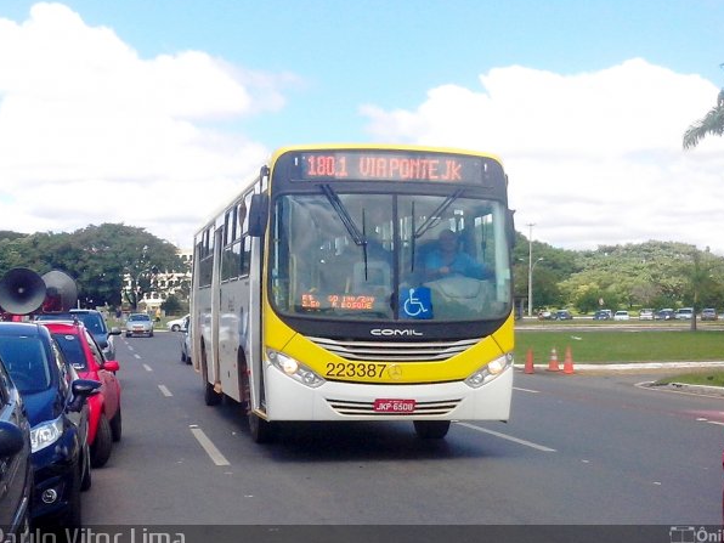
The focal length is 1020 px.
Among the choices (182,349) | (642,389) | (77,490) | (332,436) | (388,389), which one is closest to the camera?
(77,490)

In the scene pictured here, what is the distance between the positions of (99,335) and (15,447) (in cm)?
2020

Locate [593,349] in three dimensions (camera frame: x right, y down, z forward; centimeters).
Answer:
(930, 312, 4112)

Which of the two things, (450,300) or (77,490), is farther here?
(450,300)

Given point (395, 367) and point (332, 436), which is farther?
point (332, 436)

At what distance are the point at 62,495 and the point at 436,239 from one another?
555 cm

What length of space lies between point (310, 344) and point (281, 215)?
60.3 inches

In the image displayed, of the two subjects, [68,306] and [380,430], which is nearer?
[380,430]

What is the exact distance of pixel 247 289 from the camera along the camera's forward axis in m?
13.0

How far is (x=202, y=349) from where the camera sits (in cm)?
1964

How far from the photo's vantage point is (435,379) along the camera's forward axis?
1126 centimetres

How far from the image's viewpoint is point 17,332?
9512mm

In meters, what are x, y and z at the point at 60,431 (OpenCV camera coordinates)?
(-2.22, 1.18, 7.54)

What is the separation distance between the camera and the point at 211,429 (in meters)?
14.9

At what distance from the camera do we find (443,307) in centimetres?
1143

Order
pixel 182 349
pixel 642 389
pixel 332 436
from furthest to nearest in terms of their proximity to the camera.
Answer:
pixel 182 349
pixel 642 389
pixel 332 436

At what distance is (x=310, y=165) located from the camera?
1174 cm

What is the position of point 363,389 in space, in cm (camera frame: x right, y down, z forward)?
(2, 128, 1110)

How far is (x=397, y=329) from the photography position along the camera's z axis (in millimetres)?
11182

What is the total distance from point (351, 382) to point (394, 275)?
1.29 m

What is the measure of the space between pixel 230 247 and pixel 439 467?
566 centimetres

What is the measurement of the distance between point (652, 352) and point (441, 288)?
93.9 feet

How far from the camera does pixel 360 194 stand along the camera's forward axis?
1170cm
